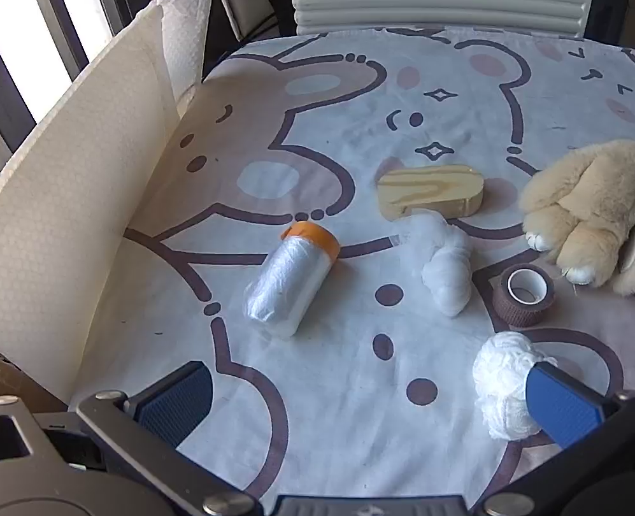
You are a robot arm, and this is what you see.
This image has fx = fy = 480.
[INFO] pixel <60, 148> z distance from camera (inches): 14
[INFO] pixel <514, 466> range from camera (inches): 11
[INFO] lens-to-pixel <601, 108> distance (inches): 19
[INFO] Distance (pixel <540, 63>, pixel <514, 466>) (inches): 20
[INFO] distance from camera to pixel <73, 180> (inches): 14
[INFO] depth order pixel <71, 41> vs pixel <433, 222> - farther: pixel <71, 41>
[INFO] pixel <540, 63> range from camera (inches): 21
